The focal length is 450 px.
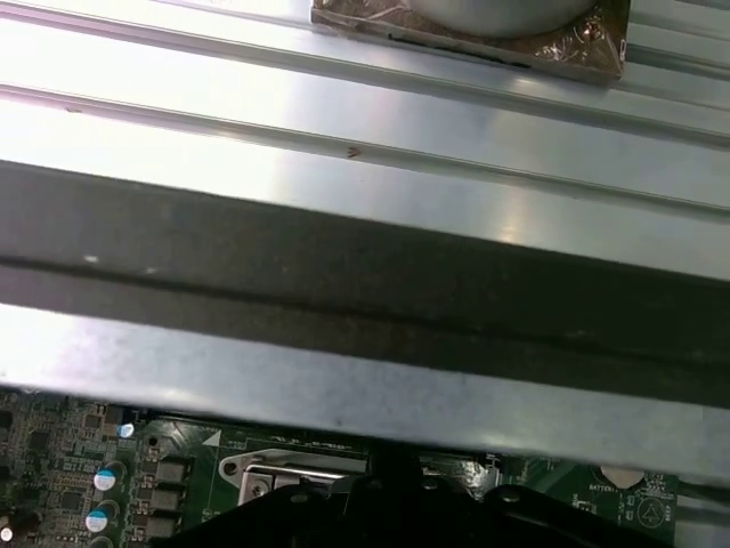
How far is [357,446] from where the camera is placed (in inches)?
7.17

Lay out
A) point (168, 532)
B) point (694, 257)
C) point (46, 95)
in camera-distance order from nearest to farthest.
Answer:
point (168, 532) → point (46, 95) → point (694, 257)

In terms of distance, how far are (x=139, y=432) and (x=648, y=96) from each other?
0.962ft

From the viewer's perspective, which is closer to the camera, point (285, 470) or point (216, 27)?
point (285, 470)

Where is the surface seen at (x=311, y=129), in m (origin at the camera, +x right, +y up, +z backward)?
(-0.025, 0.073, -0.221)

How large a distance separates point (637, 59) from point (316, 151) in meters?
0.179

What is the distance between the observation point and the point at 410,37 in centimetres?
22.3

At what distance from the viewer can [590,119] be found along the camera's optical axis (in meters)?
0.235

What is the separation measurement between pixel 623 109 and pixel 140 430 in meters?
0.276

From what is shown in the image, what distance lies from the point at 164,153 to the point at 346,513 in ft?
0.611

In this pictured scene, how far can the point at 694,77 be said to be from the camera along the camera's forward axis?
242 mm

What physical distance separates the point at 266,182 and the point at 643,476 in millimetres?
215

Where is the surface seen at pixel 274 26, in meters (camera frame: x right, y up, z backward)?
(-0.044, 0.125, -0.223)

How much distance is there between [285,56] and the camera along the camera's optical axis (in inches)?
8.75

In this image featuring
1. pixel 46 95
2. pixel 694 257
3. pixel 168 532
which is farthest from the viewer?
pixel 694 257

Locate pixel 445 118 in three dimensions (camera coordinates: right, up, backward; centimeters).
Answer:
(4.2, 8.1, -22.7)

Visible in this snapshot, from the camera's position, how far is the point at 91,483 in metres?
0.175

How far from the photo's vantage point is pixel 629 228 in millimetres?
231

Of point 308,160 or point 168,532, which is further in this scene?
point 308,160

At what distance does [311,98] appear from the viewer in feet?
0.729

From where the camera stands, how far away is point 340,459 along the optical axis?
182 millimetres

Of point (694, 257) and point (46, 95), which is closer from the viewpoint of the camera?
point (46, 95)

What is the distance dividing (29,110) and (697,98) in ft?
1.113
